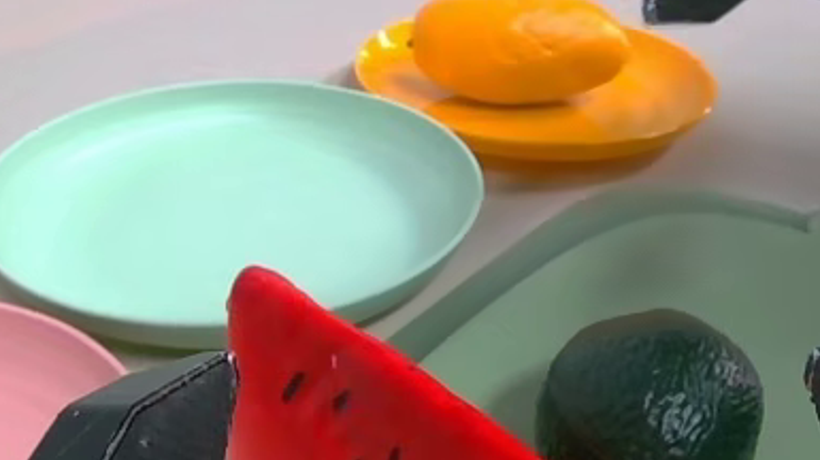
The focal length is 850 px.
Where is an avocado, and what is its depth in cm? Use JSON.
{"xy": [650, 399], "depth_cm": 19.6}
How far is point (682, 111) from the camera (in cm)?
43.0
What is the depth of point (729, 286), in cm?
31.2
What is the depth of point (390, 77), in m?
0.452
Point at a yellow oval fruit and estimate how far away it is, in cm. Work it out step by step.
Pixel: (503, 45)
Opposite edges: (412, 45), (629, 45)
Size in pixels = 629 - 412 = 217 px
Real size ~ 11.0 cm
Distance from the camera = focal length * real size / size in pixels = 850 * 11.0 / 217 = 43.1 cm
